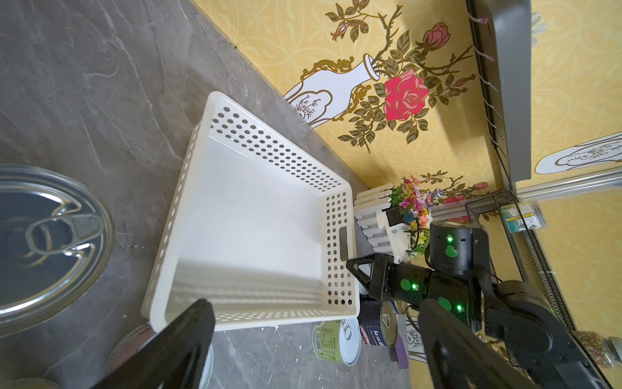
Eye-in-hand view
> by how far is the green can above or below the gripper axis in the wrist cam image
0.303 m down
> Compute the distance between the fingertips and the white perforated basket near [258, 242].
approximately 0.286 m
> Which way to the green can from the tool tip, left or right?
right
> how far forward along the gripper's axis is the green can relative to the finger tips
approximately 0.157 m
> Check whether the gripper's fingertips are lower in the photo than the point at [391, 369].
no
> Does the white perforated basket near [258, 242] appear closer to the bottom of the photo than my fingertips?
no
